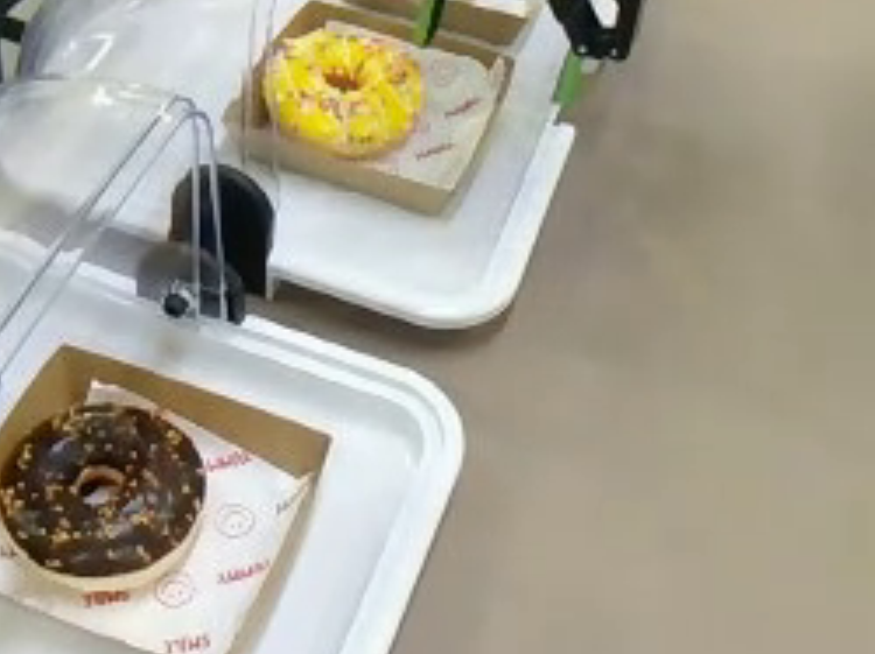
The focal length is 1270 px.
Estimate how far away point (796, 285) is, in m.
0.747
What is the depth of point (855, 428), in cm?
68.7
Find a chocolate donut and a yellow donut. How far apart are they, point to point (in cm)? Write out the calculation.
Chocolate donut: pixel (99, 491), depth ≈ 53.7 cm
Yellow donut: pixel (341, 89), depth ≈ 73.2 cm
Offset in the image plane ≈ 22.9 cm
Depth offset = 73.2 − 53.7 = 19.5 cm
Distance = √(offset in the image plane² + depth offset²) = √(22.9² + 19.5²) = 30.1 cm
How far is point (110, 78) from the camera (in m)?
0.503
